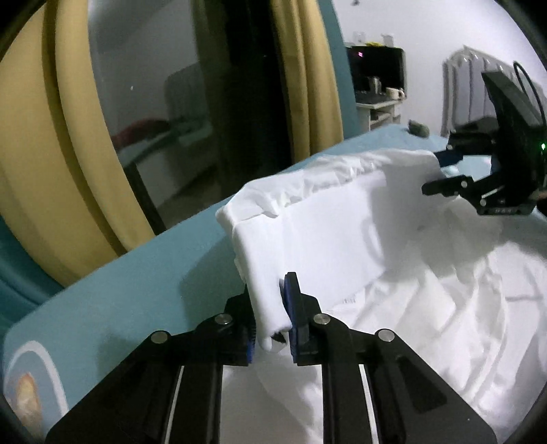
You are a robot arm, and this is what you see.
From the flat teal-blue tabletop at (130,293) to the big white cloth shirt at (359,239) it is 23.7 cm.
From pixel (272,366) to pixel (136,250) it is 23.0 cm.
From pixel (228,393) to pixel (146,286) it is 14.5 cm.
From pixel (224,89) to pixel (240,377) it is 92.2 cm.
Between the flat teal-blue tabletop at (130,293) and the big white cloth shirt at (359,239), the nearer to the camera turns out to be the big white cloth shirt.
